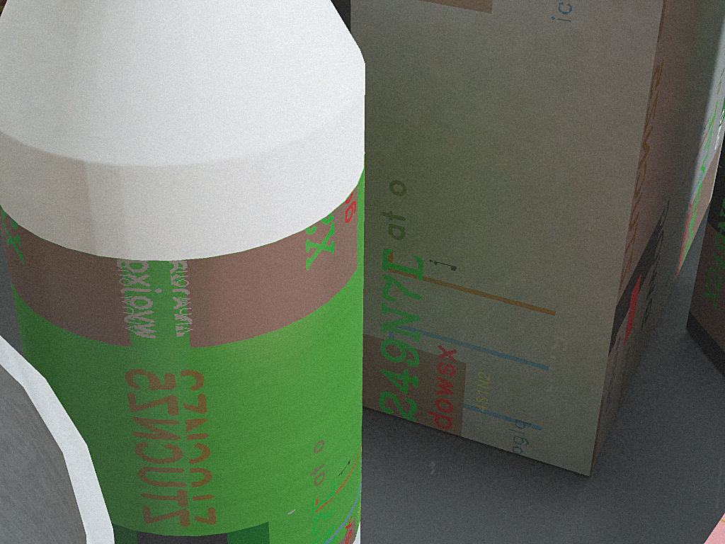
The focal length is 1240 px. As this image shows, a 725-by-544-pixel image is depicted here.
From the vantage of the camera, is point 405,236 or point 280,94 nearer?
point 280,94

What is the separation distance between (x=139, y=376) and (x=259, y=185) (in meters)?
0.038

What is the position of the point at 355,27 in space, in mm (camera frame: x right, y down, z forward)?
(-1, -48, 245)

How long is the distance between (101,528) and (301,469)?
0.254 feet

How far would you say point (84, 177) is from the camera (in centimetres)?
17.5

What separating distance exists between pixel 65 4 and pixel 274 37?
29 millimetres

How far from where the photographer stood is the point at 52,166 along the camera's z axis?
17.6 cm

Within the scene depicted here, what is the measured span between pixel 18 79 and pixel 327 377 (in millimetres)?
70

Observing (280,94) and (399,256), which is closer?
(280,94)

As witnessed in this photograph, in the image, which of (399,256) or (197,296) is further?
(399,256)

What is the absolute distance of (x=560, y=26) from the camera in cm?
22.7

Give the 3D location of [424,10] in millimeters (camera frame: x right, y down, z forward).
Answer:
(12, -50, 237)

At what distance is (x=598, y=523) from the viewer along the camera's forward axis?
0.887ft

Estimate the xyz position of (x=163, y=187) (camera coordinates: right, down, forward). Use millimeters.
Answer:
(-28, -12, 174)

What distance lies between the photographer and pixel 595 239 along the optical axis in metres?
0.247

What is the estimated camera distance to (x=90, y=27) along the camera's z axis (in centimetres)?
17.1

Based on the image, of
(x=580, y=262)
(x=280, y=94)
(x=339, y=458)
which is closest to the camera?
(x=280, y=94)

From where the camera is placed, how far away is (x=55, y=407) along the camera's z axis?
157 millimetres

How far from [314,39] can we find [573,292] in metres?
0.097

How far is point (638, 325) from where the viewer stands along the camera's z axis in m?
0.296

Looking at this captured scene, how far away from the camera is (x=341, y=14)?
0.395 m

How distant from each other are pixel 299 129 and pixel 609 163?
8.1 cm

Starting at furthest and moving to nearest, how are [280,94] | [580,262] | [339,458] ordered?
[580,262]
[339,458]
[280,94]
